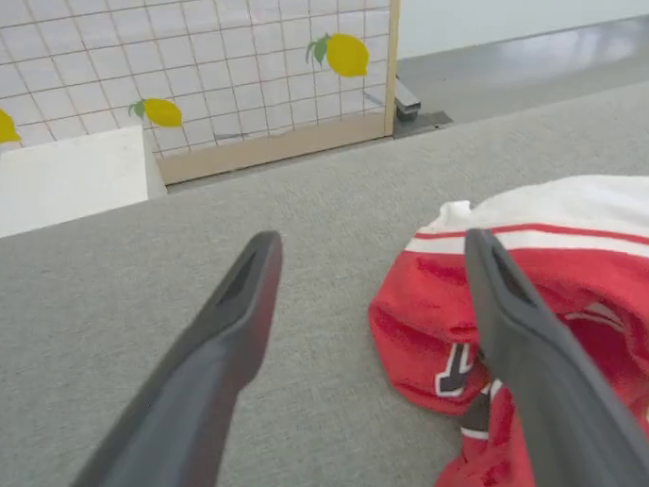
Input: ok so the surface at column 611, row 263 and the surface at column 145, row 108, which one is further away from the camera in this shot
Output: The surface at column 145, row 108.
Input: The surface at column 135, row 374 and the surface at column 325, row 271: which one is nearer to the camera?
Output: The surface at column 135, row 374.
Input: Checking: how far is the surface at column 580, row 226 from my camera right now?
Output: 167 mm.
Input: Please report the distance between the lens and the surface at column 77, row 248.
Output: 312 mm.
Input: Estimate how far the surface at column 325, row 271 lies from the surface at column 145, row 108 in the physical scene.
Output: 628 mm.
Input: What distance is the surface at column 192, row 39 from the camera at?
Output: 718 mm.
